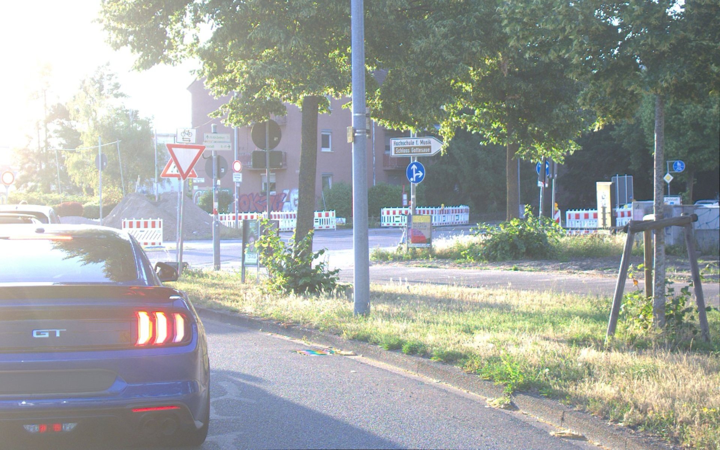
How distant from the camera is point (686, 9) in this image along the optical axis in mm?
11518

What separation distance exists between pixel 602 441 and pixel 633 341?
401cm

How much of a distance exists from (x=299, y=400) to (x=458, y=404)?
1232 mm

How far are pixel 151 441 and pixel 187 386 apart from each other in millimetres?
362

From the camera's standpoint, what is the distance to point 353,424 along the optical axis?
8.68 m

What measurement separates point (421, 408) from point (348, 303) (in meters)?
8.37

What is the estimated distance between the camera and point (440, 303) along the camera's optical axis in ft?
58.2

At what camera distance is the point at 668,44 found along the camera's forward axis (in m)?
11.4

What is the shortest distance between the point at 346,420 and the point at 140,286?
7.61ft

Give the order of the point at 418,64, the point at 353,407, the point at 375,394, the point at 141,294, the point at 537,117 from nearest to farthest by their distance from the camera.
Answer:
the point at 141,294 < the point at 353,407 < the point at 375,394 < the point at 418,64 < the point at 537,117

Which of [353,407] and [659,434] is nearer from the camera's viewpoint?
[659,434]

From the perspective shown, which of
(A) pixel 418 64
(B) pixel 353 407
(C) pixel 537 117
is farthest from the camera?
(C) pixel 537 117

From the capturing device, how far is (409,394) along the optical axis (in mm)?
10170

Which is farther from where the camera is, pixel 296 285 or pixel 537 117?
pixel 537 117

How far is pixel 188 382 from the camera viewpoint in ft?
22.4

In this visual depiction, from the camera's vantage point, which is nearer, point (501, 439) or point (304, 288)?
point (501, 439)

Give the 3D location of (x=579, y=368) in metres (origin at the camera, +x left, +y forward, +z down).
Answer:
(-1.84, 10.65, 1.22)

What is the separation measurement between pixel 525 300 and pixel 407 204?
53547 millimetres

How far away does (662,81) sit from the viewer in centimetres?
1161

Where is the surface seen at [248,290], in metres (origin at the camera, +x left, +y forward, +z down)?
(1.82, 21.37, 1.15)

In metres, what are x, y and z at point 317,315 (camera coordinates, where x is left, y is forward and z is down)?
(0.50, 15.69, 1.16)

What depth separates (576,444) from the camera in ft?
26.5

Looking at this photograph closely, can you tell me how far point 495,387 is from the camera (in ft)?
32.9
